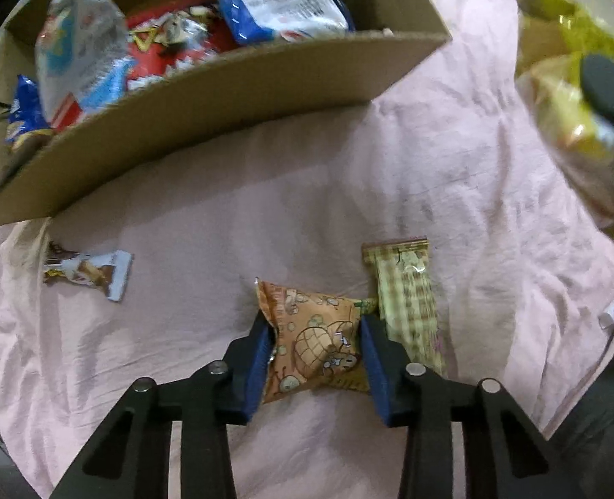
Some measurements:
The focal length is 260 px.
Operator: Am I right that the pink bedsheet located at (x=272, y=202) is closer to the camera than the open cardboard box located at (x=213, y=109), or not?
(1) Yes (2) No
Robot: 2
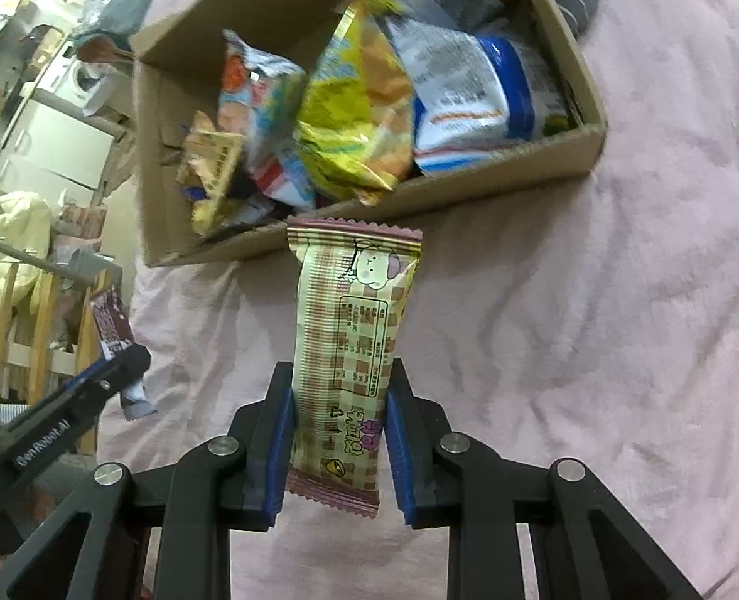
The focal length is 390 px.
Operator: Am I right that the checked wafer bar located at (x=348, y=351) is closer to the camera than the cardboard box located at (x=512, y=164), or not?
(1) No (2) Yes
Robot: 2
